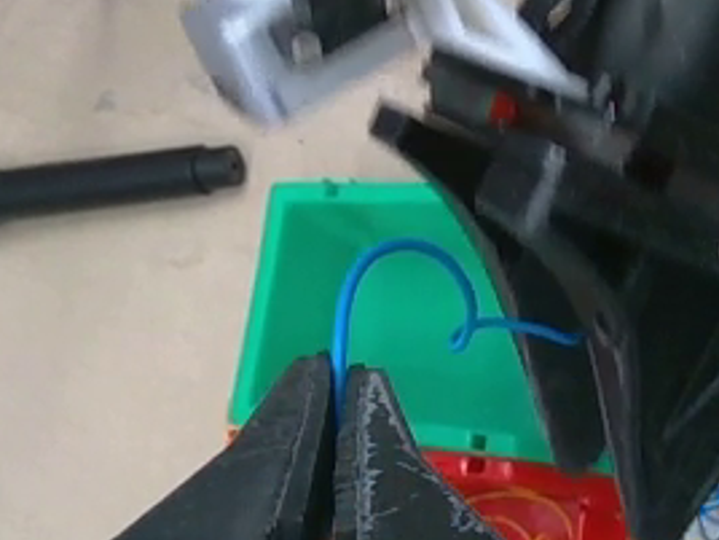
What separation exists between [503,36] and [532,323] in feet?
0.301

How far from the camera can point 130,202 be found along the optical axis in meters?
0.632

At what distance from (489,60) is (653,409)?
0.093m

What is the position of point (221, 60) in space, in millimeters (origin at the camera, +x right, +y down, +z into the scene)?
(-26, -39, 195)

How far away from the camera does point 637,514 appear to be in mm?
260

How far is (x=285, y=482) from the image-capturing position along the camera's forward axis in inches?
3.89

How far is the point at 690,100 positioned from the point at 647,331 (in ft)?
0.171

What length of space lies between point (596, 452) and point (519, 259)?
70 mm

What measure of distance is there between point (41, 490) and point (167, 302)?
0.133 metres

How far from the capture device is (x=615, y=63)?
0.746 feet

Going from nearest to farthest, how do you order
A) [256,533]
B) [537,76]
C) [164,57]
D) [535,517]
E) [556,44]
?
[256,533] < [537,76] < [556,44] < [535,517] < [164,57]

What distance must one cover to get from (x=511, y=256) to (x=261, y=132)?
38.2 centimetres

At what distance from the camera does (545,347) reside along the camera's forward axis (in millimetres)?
282

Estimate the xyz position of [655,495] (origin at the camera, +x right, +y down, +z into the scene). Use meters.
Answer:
(0.073, 0.055, 0.258)

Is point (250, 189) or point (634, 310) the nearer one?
point (634, 310)

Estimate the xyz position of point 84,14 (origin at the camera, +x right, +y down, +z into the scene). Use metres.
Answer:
(-0.188, -0.175, 0.714)

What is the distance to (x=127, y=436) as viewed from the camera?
612mm

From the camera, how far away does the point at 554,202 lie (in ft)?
0.657

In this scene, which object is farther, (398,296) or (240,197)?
(240,197)

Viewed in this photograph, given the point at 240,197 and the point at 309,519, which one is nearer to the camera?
the point at 309,519

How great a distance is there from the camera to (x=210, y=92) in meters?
0.651

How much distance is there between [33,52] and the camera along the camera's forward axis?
72.5 centimetres

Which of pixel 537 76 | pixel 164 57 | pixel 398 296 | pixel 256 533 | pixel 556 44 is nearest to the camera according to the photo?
pixel 256 533
